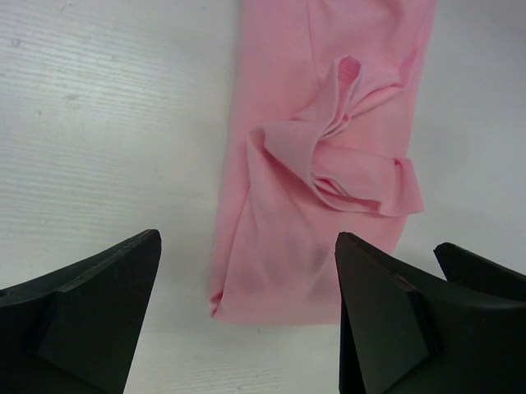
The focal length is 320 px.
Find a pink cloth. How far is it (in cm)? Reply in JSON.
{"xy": [351, 44], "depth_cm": 25.7}
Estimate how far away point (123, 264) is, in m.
0.112
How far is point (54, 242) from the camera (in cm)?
21.6
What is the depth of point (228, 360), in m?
0.269
